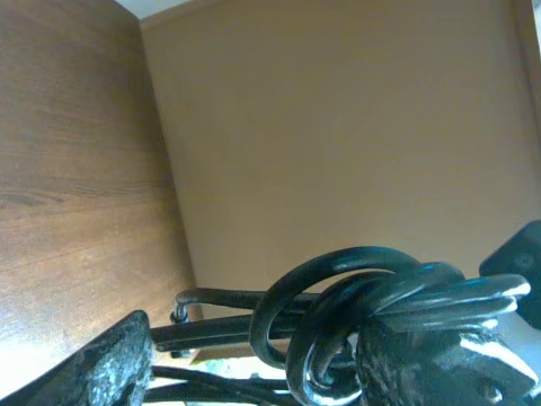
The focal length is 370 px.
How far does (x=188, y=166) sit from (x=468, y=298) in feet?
2.71

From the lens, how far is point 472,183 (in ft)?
2.54

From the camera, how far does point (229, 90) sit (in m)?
0.86

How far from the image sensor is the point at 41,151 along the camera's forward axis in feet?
1.64

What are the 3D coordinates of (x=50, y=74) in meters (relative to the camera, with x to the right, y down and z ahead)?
(-0.336, -0.195, 0.545)

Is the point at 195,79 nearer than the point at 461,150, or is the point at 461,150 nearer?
the point at 461,150

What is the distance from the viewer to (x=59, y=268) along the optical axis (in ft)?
1.61

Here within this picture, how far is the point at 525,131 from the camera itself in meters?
0.75

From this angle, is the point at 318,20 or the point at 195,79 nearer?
the point at 318,20

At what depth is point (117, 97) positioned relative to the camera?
0.71 m

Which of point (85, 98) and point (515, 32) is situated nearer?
point (85, 98)

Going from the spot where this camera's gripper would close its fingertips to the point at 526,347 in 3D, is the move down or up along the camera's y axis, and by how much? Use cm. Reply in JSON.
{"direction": "down", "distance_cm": 3.2}

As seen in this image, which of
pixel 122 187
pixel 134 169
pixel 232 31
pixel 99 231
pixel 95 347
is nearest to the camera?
pixel 95 347

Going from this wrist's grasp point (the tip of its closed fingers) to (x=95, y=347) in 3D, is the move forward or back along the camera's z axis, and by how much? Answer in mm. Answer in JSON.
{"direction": "back", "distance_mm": 25}

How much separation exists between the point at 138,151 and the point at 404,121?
56.5 centimetres

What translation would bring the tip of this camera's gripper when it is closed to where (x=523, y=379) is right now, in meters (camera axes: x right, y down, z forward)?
(0.099, 0.033, 0.044)

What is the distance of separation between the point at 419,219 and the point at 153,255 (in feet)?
1.85

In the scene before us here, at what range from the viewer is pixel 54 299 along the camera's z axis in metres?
0.47

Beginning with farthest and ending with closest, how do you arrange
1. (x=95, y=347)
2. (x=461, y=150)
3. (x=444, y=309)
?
1. (x=461, y=150)
2. (x=444, y=309)
3. (x=95, y=347)

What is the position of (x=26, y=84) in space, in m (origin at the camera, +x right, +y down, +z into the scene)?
(-0.340, -0.165, 0.496)

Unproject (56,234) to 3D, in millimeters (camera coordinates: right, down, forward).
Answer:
(-297, 43, 497)

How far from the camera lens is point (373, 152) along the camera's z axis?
2.647 feet

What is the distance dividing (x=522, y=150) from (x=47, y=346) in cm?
89.8

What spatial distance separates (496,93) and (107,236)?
31.51 inches

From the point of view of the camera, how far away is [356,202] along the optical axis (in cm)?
82.0

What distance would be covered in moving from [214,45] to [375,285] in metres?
0.86

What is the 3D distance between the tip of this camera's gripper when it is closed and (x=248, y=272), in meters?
0.79
